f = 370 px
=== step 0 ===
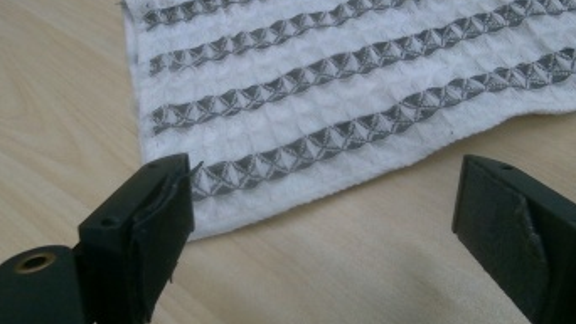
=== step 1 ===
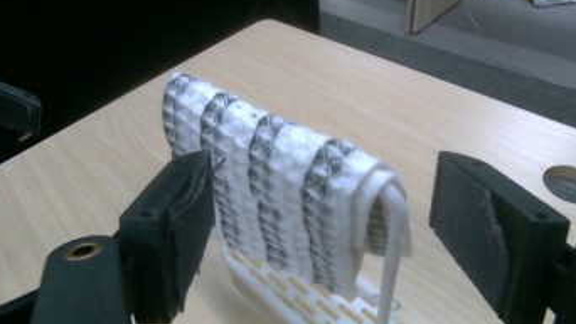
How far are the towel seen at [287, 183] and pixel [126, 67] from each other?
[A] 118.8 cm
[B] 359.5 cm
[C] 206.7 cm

[A]

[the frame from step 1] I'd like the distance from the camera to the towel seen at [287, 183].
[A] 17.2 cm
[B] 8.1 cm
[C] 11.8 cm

[A]

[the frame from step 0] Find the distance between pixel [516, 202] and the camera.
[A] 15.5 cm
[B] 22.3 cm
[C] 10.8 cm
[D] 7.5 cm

[D]

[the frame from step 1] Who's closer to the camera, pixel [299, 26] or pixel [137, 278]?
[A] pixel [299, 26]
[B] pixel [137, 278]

[B]

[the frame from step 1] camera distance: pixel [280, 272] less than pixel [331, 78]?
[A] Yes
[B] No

[A]

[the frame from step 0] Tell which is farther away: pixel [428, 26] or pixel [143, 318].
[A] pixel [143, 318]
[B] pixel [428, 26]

[B]

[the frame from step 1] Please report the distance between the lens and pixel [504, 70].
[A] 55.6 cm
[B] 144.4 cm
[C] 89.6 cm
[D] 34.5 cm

[B]

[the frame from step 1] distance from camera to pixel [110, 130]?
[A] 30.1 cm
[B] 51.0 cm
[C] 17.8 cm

[B]

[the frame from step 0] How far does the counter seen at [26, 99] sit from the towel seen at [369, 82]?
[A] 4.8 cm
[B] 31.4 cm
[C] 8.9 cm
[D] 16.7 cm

[D]

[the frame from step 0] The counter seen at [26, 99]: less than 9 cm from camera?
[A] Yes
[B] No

[B]

